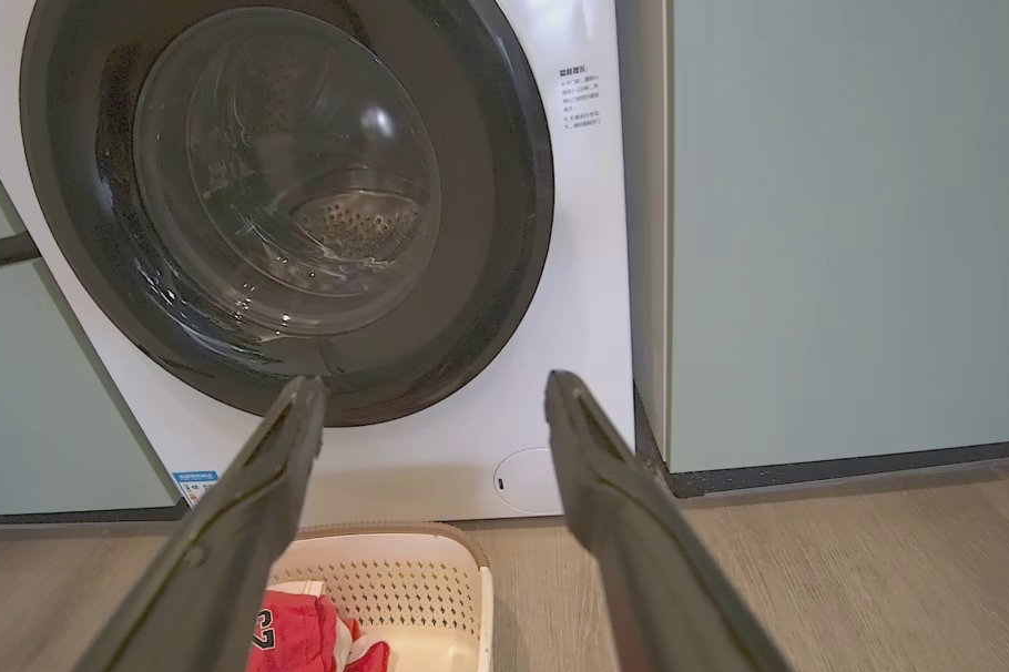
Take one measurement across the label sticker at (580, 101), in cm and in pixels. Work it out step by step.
Physical size ≈ 4.7 cm
Edges: (578, 66), (582, 127)
Apparent size = √((582 - 578)² + (127 - 66)²) = 61 px
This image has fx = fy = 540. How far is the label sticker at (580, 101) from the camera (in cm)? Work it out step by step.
Depth = focal length · physical size / apparent size = 540 · 4.7 / 61 = 41.6 cm
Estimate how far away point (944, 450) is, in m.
0.583
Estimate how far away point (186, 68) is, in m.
0.472
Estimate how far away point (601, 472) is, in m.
0.079
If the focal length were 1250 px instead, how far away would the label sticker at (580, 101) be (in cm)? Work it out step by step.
Depth = focal length · physical size / apparent size = 1250 · 4.7 / 61 = 96.3 cm
